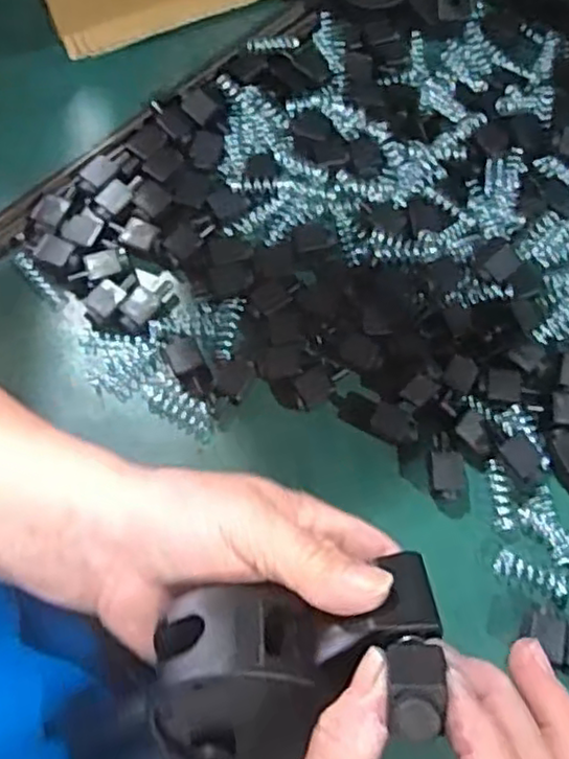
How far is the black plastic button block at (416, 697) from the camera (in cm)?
21.9
